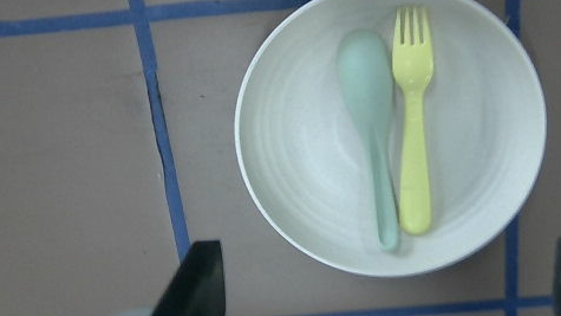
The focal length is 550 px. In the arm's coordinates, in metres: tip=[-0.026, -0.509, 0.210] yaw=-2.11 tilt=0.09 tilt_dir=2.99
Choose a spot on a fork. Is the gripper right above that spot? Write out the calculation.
Fork: pixel (411, 50)
Spot straight below the gripper: (362, 90)
Gap right in the image ≈ 0.031 m
Gap up in the image ≈ 0.027 m
Image right, in the arm's axes = (cos(yaw), sin(yaw)) = (cos(-2.11), sin(-2.11)) = (-0.513, -0.858)
Image up, in the arm's axes = (-sin(yaw), cos(yaw)) = (0.858, -0.513)
Move = gap right × image right + gap up × image up = 0.031 × (-0.513, -0.858) + 0.027 × (0.858, -0.513) = (0.007, -0.040) m
Target = tip + move = (-0.026, -0.509) + (0.007, -0.040) = (-0.019, -0.549) m
Length of the move = √(0.007² + (-0.040)²) = 0.041 m
Lined up (within 0.02 m)? 0.041 ≥ 0.02, so no
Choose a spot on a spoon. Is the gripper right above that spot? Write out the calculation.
Spoon: pixel (364, 65)
Spot straight below the gripper: (362, 90)
Gap right in the image ≈ 0.001 m
Gap up in the image ≈ 0.017 m
Image right, in the arm's axes = (cos(yaw), sin(yaw)) = (cos(-2.11), sin(-2.11)) = (-0.513, -0.858)
Image up, in the arm's axes = (-sin(yaw), cos(yaw)) = (0.858, -0.513)
Move = gap right × image right + gap up × image up = 0.001 × (-0.513, -0.858) + 0.017 × (0.858, -0.513) = (0.014, -0.010) m
Target = tip + move = (-0.026, -0.509) + (0.014, -0.010) = (-0.012, -0.519) m
Length of the move = √(0.014² + (-0.010)²) = 0.017 m
Lined up (within 0.02 m)? 0.017 < 0.02, so yes
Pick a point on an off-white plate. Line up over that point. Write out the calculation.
Off-white plate: pixel (304, 166)
Spot straight below the gripper: (362, 90)
Gap right in the image ≈ -0.041 m
Gap up in the image ≈ -0.055 m
Image right, in the arm's axes = (cos(yaw), sin(yaw)) = (cos(-2.11), sin(-2.11)) = (-0.513, -0.858)
Image up, in the arm's axes = (-sin(yaw), cos(yaw)) = (0.858, -0.513)
Move = gap right × image right + gap up × image up = -0.041 × (-0.513, -0.858) + (-0.055) × (0.858, -0.513) = (-0.026, 0.063) m
Target = tip + move = (-0.026, -0.509) + (-0.026, 0.063) = (-0.052, -0.446) m
Length of the move = √((-0.026)² + 0.063²) = 0.068 m
Already lined up (within 0.02 m)? 0.068 ≥ 0.02, so no
